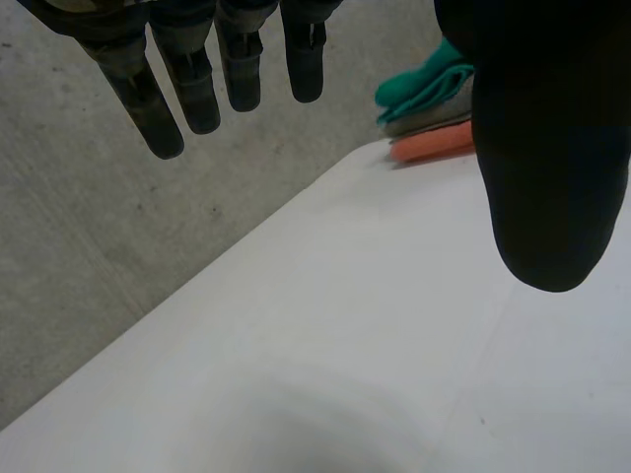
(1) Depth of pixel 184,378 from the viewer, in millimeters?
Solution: About 410 millimeters.
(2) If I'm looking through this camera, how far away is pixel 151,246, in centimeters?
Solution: About 65.1 centimeters.
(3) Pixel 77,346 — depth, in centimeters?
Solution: About 57.6 centimeters.
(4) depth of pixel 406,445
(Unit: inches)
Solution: About 9.2 inches.
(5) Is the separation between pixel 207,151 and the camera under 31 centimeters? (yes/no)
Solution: No.
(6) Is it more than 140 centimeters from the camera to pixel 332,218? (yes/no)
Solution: No.
